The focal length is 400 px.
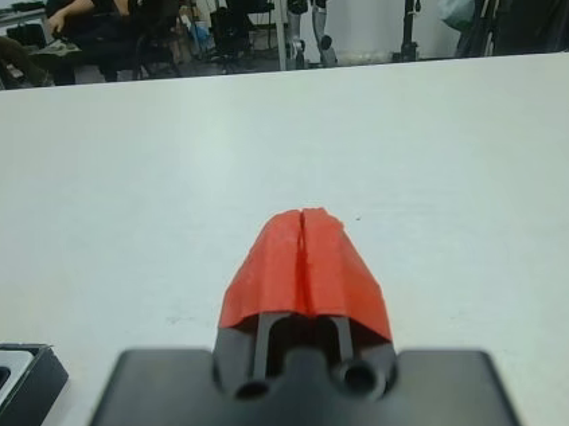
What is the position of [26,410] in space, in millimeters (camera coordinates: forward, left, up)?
(139, 92, -70)

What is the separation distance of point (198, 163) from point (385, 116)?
0.20 metres

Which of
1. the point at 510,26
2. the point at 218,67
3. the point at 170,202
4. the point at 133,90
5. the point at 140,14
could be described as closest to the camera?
the point at 170,202

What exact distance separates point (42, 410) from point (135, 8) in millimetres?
2704

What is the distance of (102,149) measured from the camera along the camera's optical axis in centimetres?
42.1

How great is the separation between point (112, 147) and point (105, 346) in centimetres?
29.6

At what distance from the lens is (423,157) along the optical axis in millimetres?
326

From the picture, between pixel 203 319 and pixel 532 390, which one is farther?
pixel 203 319

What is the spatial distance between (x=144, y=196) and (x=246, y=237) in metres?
0.11

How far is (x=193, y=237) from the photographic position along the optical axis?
0.25 m

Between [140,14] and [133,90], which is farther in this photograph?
[140,14]

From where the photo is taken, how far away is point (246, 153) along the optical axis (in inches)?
14.61

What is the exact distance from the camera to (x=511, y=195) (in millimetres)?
259

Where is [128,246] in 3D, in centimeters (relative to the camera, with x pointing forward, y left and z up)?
(25.1, 9.6, -2.1)

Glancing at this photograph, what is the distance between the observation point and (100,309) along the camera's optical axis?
0.20 m

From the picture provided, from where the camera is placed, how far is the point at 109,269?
231 millimetres

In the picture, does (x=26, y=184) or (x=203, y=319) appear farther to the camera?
(x=26, y=184)

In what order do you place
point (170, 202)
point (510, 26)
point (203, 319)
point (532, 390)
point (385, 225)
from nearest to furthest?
point (532, 390) < point (203, 319) < point (385, 225) < point (170, 202) < point (510, 26)

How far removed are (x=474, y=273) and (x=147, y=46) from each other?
2.75 metres

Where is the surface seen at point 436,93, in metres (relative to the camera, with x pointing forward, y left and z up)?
(0.485, -0.180, 0.140)

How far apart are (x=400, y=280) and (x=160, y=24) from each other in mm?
2719

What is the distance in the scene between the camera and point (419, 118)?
1.357ft

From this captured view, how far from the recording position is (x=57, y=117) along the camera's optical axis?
0.55 metres
